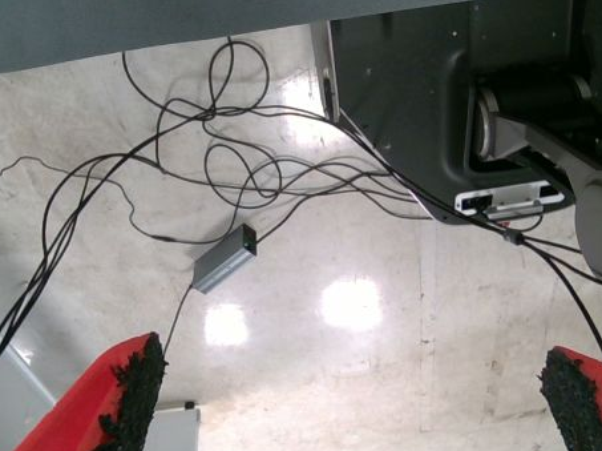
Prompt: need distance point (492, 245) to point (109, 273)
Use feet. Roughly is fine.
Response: 4 feet.

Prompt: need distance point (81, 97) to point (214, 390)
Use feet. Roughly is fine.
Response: 4 feet.

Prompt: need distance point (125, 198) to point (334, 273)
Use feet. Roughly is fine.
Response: 2 feet.

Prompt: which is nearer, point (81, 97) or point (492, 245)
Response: Point (81, 97).

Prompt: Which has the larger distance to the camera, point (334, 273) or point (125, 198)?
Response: Point (334, 273).

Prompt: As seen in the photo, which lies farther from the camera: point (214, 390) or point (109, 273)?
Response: Point (214, 390).

